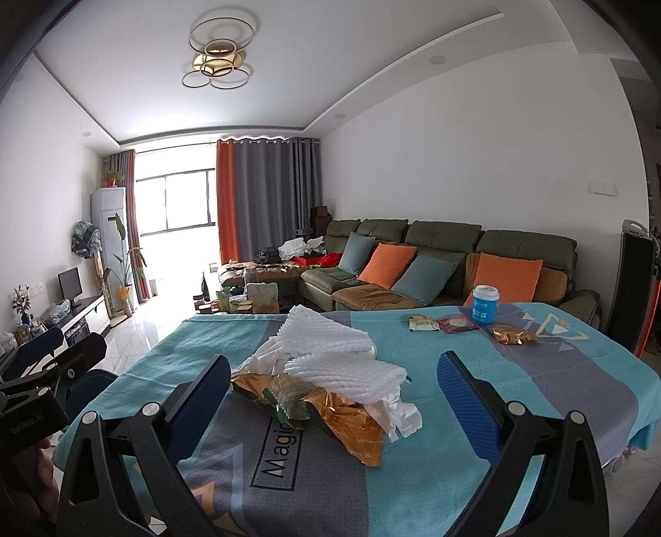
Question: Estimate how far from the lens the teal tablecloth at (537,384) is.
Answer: 0.25 meters

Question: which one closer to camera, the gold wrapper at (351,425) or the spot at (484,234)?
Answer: the gold wrapper at (351,425)

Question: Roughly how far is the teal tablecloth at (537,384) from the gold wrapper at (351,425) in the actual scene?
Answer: 0.27 meters

